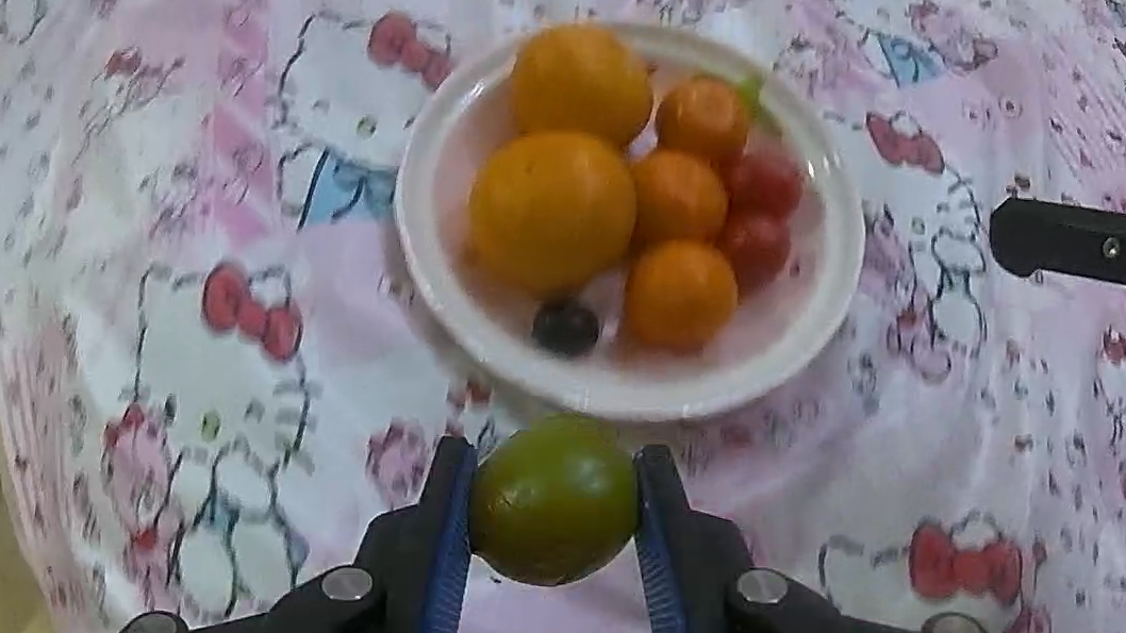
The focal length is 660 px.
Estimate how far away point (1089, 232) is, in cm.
12.7
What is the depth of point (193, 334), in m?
0.224
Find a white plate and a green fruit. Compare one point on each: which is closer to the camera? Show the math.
White plate: at (787, 320), depth ≈ 25.4 cm
Green fruit: at (556, 494), depth ≈ 10.5 cm
Compare the depths: 10.5 < 25.4
Closer: green fruit
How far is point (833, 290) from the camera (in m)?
0.250
